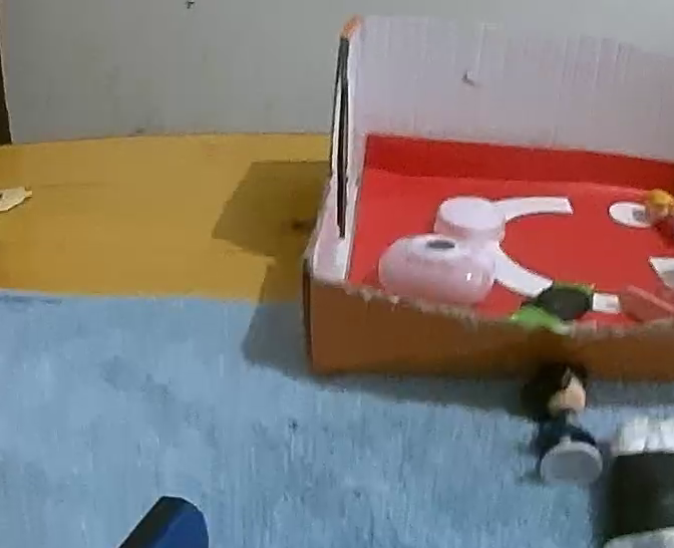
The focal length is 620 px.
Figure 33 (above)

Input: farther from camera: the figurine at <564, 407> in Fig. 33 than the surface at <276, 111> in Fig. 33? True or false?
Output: False
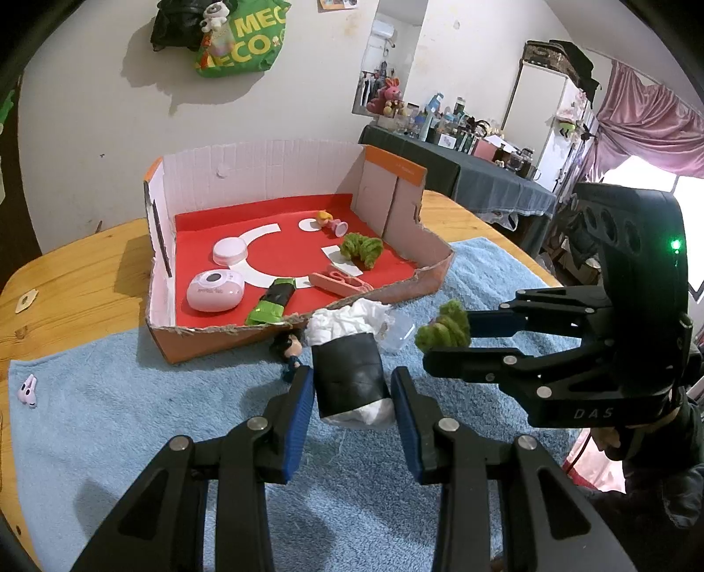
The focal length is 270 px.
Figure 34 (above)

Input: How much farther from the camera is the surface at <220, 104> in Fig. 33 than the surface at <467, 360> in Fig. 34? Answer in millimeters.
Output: 1253
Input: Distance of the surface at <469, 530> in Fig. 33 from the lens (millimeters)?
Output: 179
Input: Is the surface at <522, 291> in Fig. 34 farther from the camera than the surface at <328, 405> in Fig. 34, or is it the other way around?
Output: surface at <522, 291> in Fig. 34
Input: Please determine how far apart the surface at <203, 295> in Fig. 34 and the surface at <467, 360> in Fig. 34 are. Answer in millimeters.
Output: 195
